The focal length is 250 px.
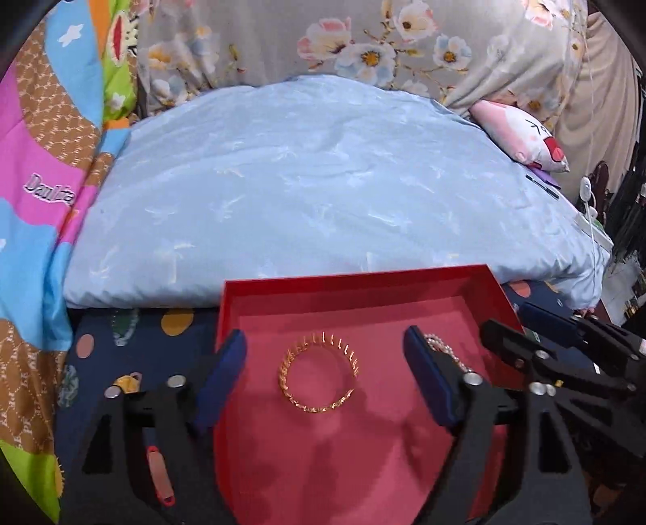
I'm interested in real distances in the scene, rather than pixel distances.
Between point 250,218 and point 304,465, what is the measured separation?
224 mm

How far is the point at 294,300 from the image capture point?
0.194 metres

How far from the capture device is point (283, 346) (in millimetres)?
189

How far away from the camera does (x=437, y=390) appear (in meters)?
0.072

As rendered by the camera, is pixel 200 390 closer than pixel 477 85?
Yes

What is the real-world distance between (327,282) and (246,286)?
6.1 centimetres

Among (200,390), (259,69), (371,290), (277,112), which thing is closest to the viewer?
(200,390)

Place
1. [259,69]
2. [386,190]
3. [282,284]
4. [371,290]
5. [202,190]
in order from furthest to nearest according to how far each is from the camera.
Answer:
1. [259,69]
2. [386,190]
3. [202,190]
4. [371,290]
5. [282,284]

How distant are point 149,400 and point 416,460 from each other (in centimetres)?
17.7

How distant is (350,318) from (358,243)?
0.234ft

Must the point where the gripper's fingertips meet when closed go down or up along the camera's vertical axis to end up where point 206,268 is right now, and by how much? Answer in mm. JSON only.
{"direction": "up", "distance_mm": 30}

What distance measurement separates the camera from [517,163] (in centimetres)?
57.4

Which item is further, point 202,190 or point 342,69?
point 342,69

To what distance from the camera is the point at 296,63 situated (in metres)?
0.648

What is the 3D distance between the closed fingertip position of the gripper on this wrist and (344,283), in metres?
0.064

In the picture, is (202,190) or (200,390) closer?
(200,390)

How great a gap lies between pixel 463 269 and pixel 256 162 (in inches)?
11.54

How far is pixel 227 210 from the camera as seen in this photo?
0.805 feet

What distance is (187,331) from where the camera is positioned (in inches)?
7.46

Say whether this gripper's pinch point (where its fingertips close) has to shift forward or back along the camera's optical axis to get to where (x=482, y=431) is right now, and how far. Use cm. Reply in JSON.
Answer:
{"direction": "back", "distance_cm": 8.5}

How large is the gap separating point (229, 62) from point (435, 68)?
738mm

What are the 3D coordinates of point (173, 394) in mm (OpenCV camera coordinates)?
(-49, 43, 62)

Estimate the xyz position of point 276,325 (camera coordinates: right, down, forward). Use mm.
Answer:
(-39, 53, 200)

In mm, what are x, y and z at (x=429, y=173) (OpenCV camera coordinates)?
(175, -145, 364)

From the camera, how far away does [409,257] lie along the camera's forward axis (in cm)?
22.6

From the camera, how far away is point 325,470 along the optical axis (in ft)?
0.412

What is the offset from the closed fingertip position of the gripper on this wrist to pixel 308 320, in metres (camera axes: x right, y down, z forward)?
(-0.012, 0.015, 0.075)
